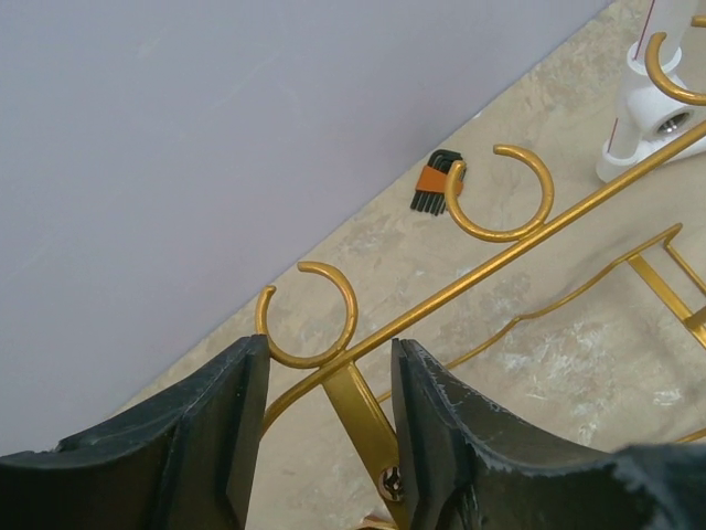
<question>Length of the straight line joining the spot at pixel (x=98, y=369) and the spot at pixel (x=659, y=27)?
[A] 889 mm
[B] 577 mm</question>
<answer>B</answer>
<question>Length of the straight line joining the spot at pixel (x=222, y=361) and the spot at pixel (x=432, y=319)?
[A] 182 mm
[B] 122 mm
[C] 270 mm
[D] 402 mm</question>
<answer>D</answer>
<question>Length of the straight line joining the spot at pixel (x=303, y=199) and the spot at pixel (x=241, y=258)?
[A] 59 mm
[B] 93 mm</question>
<answer>B</answer>
<question>Please identify which of the spot at pixel (x=241, y=258) and the spot at pixel (x=354, y=396) is nearest the camera.
[A] the spot at pixel (x=354, y=396)
[B] the spot at pixel (x=241, y=258)</question>
<answer>A</answer>
